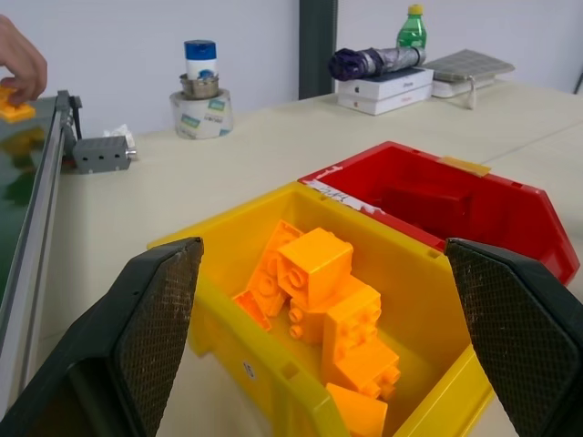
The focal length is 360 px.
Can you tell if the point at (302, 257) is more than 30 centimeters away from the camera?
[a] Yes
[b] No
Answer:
[b]
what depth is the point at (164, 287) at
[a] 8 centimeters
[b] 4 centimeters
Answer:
[a]
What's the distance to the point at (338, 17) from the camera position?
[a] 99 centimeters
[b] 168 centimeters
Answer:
[a]
